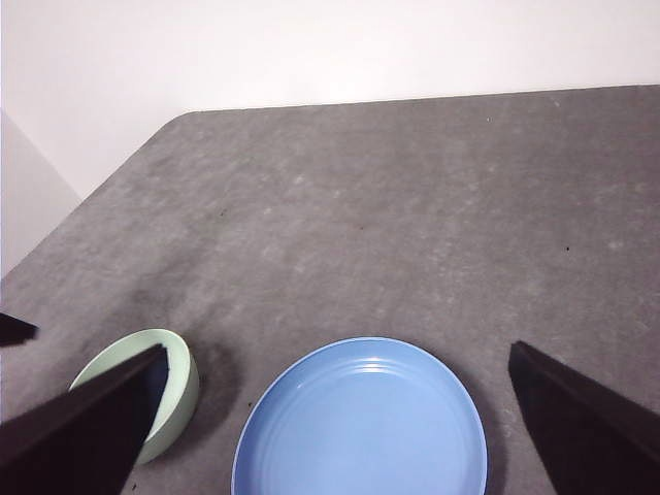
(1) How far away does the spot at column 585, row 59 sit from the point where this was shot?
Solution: 60.8 centimeters
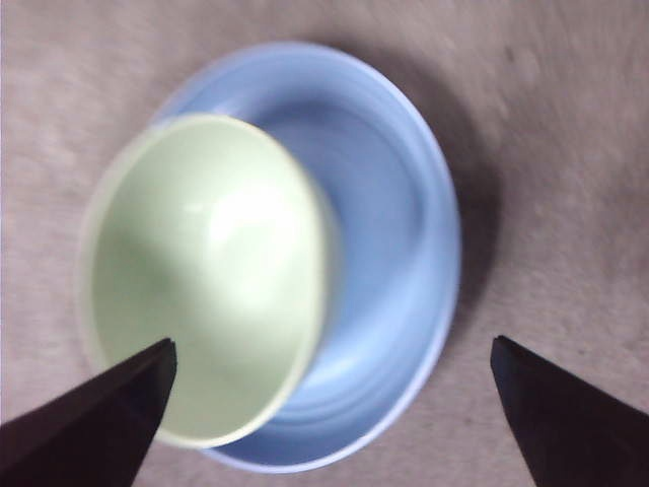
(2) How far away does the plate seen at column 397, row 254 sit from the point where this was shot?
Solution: 21.0 centimeters
